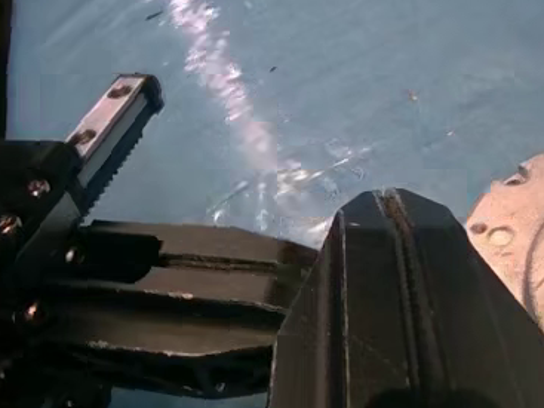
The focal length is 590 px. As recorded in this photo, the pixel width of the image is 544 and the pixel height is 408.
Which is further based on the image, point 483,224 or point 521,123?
point 521,123

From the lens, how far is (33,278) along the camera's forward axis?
0.120m

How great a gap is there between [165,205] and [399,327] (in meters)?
0.188

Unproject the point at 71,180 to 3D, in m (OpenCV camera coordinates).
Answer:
(-0.043, -0.005, 0.129)

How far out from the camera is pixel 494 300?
7.2cm

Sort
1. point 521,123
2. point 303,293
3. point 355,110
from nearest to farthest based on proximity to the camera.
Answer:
point 303,293 < point 521,123 < point 355,110

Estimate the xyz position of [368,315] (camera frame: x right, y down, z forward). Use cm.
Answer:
(1.1, 1.3, 6.8)

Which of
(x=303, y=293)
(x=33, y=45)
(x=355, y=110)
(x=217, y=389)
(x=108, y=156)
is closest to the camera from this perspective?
(x=303, y=293)

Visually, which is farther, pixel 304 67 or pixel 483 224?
pixel 304 67

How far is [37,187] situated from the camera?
0.122 metres

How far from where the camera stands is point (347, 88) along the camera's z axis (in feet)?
0.837

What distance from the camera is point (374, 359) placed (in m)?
0.064

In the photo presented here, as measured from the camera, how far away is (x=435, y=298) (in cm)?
6.9

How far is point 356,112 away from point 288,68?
4.9 centimetres

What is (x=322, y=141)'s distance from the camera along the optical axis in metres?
0.240

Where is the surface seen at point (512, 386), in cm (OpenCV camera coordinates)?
(2.5, 1.9, 6.2)

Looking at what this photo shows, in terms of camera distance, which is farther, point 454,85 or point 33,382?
point 454,85

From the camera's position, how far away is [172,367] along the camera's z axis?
0.116 metres

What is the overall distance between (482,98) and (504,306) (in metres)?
0.175

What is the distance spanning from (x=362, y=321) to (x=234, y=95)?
219 mm

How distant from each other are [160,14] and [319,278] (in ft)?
0.985

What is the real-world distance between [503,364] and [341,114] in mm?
190

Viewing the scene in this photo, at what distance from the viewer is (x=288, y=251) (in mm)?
115
